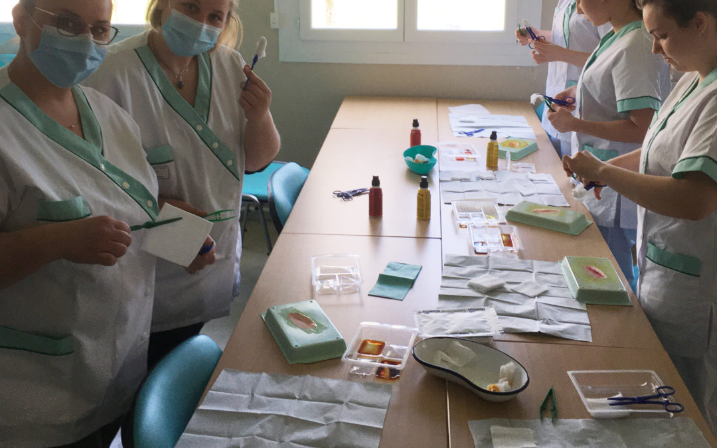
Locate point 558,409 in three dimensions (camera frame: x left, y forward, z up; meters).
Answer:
(-0.40, 1.27, -0.37)

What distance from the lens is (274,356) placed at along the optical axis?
144 centimetres

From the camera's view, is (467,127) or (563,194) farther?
(467,127)

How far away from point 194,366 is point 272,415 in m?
0.27

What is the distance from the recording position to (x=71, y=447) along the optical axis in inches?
57.8

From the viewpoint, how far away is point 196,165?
73.0 inches

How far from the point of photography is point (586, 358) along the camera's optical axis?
4.70ft

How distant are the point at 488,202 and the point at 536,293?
2.27 ft

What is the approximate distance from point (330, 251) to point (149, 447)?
914mm

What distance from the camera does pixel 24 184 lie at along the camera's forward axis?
1.27 meters

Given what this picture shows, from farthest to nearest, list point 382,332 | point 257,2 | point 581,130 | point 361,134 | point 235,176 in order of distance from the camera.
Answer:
point 257,2
point 361,134
point 581,130
point 235,176
point 382,332

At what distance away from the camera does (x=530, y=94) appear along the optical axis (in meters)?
4.05

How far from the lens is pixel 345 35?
400cm

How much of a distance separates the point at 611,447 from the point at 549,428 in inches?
4.5

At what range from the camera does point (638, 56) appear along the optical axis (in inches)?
88.2

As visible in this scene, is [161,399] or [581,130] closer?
[161,399]

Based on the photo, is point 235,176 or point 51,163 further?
point 235,176

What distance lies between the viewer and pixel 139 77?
1.77 metres

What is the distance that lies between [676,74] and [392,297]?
2.24m

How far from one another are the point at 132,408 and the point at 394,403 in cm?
52

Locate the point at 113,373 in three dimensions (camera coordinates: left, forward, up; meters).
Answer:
(0.58, 1.50, -0.36)

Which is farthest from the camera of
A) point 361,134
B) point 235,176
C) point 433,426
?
point 361,134

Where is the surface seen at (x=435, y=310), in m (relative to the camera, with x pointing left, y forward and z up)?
(-0.19, 1.60, -0.22)
